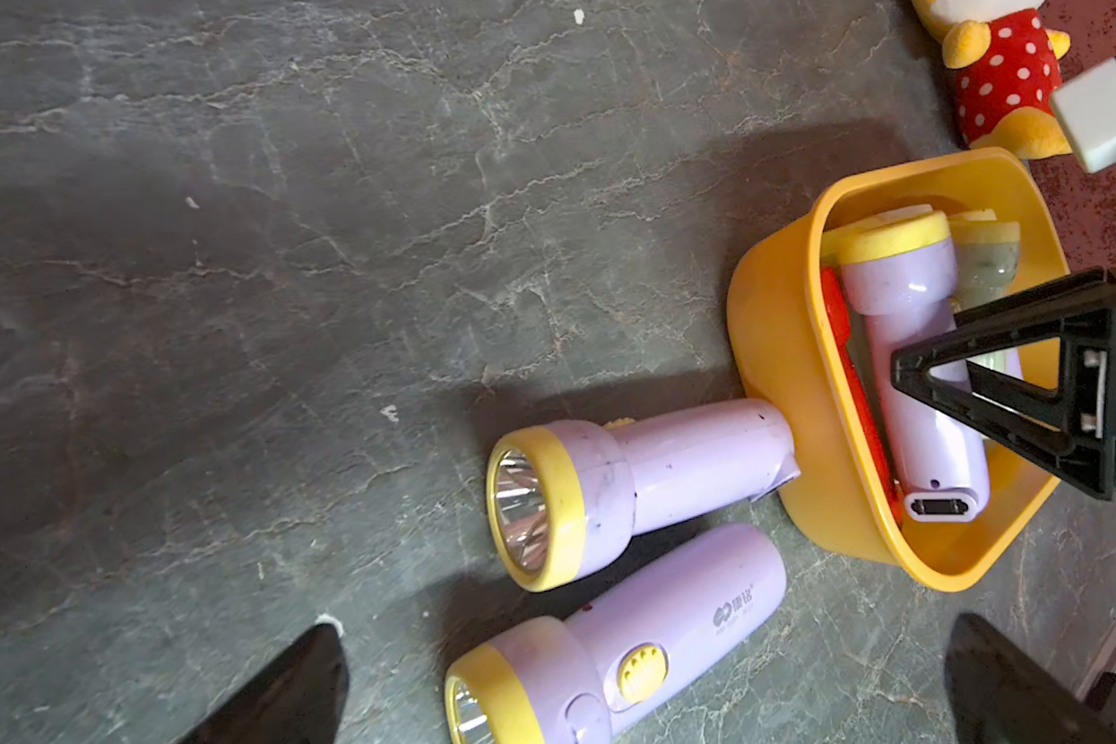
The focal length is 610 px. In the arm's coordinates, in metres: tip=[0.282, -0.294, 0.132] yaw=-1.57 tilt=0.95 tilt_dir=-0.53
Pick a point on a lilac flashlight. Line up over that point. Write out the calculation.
Lilac flashlight: pixel (554, 686)
Going straight down, the gripper lands at: (424, 582)
Error right in the image ≈ 0.024 m
Error up in the image ≈ -0.022 m
Image right, in the arm's axes = (cos(yaw), sin(yaw)) = (cos(-1.57), sin(-1.57)) = (0.001, -1.000)
Image up, in the arm's axes = (-sin(yaw), cos(yaw)) = (1.000, 0.001)
Move = error right · image right + error up · image up = 0.024 · (0.001, -1.000) + (-0.022) · (1.000, 0.001) = (-0.022, -0.024) m
Goal = tip + move = (0.282, -0.294) + (-0.022, -0.024) = (0.260, -0.318) m
Distance to move = √((-0.022)² + (-0.024)²) = 0.033 m
Already lined up (within 0.02 m)? 0.033 ≥ 0.02, so no
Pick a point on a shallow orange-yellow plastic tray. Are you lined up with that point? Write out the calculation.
Shallow orange-yellow plastic tray: pixel (781, 339)
Going straight down, the gripper lands at: (424, 582)
Error right in the image ≈ 0.121 m
Error up in the image ≈ 0.083 m
Image right, in the arm's axes = (cos(yaw), sin(yaw)) = (cos(-1.57), sin(-1.57)) = (0.001, -1.000)
Image up, in the arm's axes = (-sin(yaw), cos(yaw)) = (1.000, 0.001)
Move = error right · image right + error up · image up = 0.121 · (0.001, -1.000) + 0.083 · (1.000, 0.001) = (0.083, -0.121) m
Goal = tip + move = (0.282, -0.294) + (0.083, -0.121) = (0.365, -0.415) m
Distance to move = √(0.083² + (-0.121)²) = 0.147 m
Lined up (within 0.02 m)? 0.147 ≥ 0.02, so no
